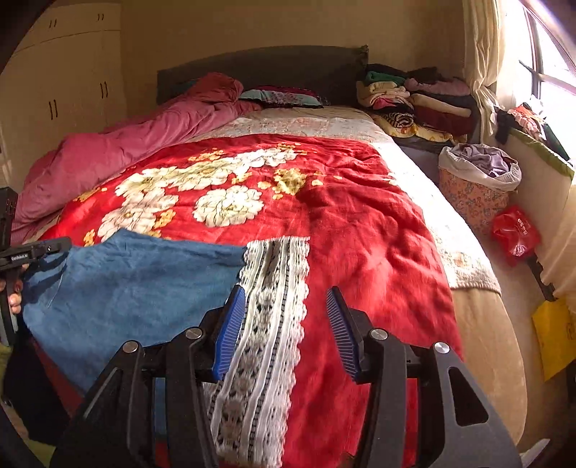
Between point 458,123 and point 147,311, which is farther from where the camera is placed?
point 458,123

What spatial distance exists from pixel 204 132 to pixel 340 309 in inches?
41.36

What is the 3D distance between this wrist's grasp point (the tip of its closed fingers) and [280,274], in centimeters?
6.2

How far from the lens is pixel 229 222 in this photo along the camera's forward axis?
306 mm

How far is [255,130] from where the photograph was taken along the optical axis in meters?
0.828

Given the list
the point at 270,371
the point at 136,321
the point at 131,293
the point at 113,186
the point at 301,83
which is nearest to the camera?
the point at 270,371

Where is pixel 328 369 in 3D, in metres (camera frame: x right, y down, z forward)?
(0.033, 0.102, 0.147)

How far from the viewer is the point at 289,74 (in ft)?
5.089

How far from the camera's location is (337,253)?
0.763ft

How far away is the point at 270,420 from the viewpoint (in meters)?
0.102

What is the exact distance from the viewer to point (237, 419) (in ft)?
0.347

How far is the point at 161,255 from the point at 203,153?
429 mm

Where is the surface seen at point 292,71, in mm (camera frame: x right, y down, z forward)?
(54, -1446, 1536)

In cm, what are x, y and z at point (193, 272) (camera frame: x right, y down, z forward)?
(-9.4, 3.6, 20.9)

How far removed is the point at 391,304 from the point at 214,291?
168mm

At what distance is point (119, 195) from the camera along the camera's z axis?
0.384 metres

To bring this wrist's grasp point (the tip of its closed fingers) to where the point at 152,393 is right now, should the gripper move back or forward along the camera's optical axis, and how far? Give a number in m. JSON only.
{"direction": "back", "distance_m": 0.075}

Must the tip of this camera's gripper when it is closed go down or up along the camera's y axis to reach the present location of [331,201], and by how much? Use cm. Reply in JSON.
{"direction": "up", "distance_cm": 8.6}

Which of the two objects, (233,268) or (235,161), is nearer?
(233,268)

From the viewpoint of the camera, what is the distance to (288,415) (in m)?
0.123

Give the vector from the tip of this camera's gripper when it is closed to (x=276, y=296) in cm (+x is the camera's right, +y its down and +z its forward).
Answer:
(-0.9, 1.2, 4.7)

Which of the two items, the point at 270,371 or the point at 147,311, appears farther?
the point at 147,311

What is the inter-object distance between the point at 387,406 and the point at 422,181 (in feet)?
1.691

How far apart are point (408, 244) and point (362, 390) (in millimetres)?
176

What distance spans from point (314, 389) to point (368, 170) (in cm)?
41.1

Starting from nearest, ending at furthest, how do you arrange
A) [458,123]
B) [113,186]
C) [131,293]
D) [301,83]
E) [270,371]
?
[270,371], [131,293], [113,186], [458,123], [301,83]

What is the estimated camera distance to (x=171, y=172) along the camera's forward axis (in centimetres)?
46.4
